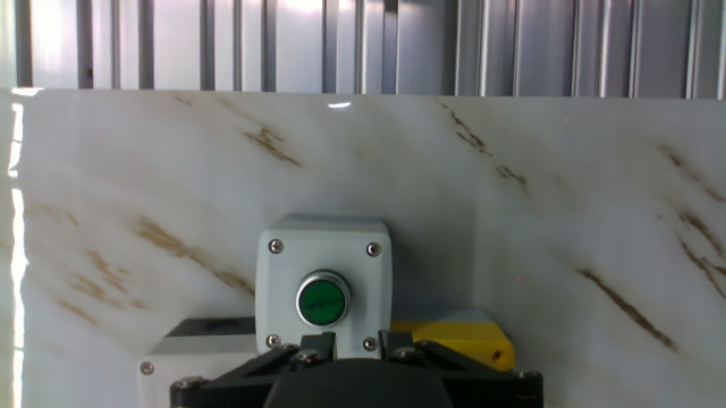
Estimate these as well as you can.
Point [322, 164] lies at roughly 34.0cm from the camera.
Relative to the camera, point [653, 290] sits at a depth of 35.1cm.
Of point [361, 252] and point [433, 135], the more remote from the camera is point [433, 135].
The camera depth at point [318, 111] is 33.7cm.
The distance between the lens and point [383, 51] is 33.7cm.
In the real scene, point [318, 111] and point [653, 290] are separated by 25.8cm, point to point.
Between point [361, 252] and point [433, 135], the distance is 10.8cm.
The distance from the camera to point [537, 25] comes out to 33.8cm.
